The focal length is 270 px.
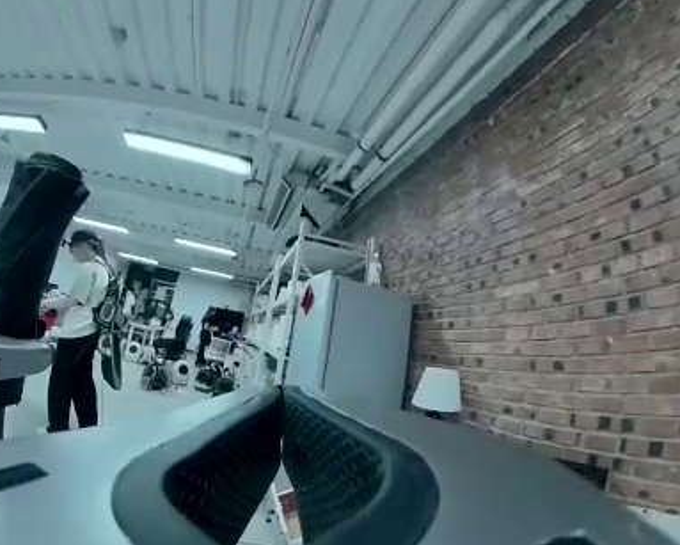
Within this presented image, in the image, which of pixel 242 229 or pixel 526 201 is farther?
pixel 242 229

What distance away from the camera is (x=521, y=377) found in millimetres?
932

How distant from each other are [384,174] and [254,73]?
1.342 meters

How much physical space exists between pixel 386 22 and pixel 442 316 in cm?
168.5

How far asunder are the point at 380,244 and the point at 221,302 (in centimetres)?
349.8

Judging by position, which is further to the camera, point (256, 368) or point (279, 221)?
point (279, 221)

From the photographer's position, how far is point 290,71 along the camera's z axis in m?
1.568

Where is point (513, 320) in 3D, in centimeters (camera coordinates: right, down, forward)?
(70.2, 19.3, 102.1)

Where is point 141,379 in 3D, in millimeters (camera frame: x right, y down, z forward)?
(-2657, 1526, 2933)

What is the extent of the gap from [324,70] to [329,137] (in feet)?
1.927

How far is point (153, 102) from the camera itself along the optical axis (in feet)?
5.106

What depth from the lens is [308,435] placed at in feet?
0.299

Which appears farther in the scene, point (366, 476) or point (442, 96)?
point (442, 96)

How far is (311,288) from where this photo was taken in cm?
154.3

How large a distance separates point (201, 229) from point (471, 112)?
3.875 m

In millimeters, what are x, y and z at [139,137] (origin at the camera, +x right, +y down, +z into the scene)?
(-1615, -1126, 1669)

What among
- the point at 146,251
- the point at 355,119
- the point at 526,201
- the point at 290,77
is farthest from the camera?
the point at 146,251

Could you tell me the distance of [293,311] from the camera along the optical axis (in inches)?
69.60

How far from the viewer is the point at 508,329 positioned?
103.5 cm

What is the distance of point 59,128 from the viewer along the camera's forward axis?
5.895 ft

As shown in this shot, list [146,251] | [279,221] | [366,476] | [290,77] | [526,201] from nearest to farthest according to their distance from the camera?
1. [366,476]
2. [526,201]
3. [290,77]
4. [279,221]
5. [146,251]

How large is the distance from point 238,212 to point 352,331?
2.819 metres

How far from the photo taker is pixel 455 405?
1.041 meters
